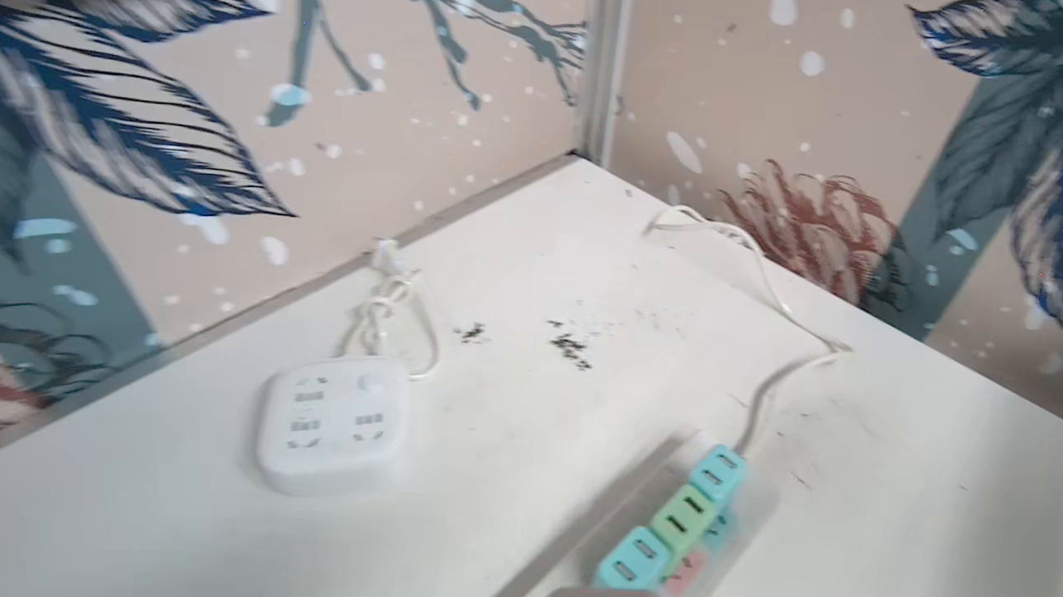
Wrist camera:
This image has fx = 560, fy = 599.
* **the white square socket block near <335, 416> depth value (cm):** 40.0
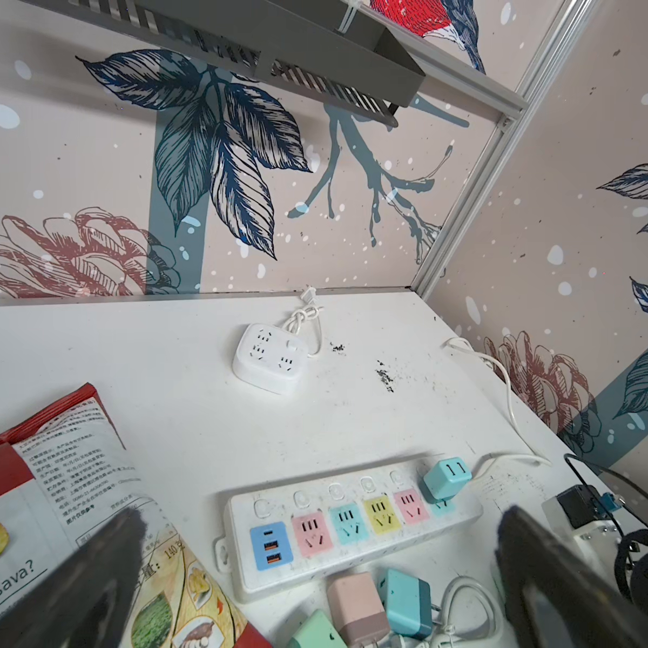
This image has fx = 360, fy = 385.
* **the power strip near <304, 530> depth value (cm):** 34.8
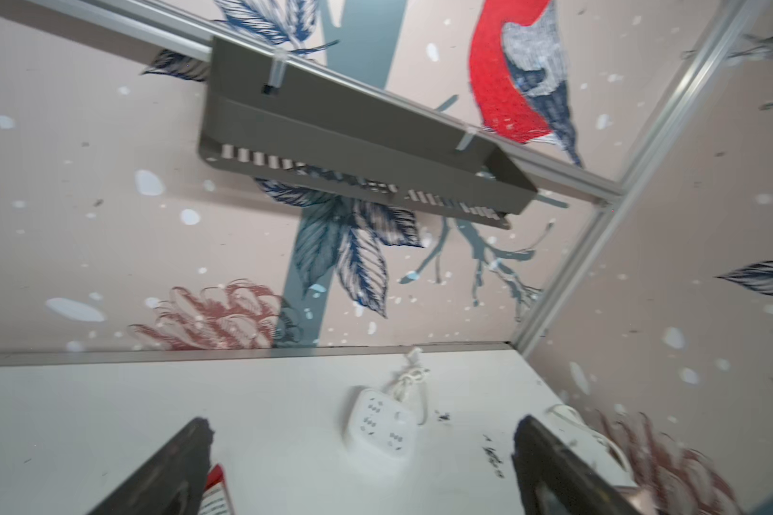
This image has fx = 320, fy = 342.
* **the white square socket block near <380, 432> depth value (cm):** 45.9
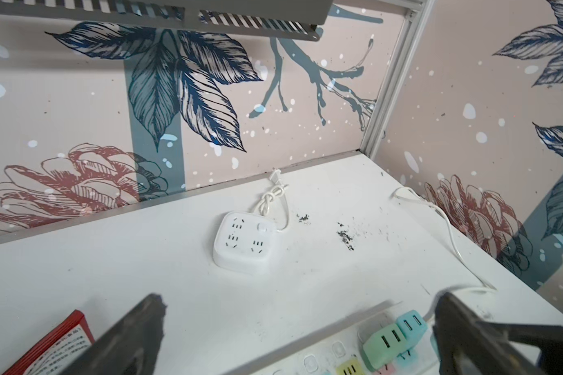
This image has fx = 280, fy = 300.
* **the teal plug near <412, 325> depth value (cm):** 35.2
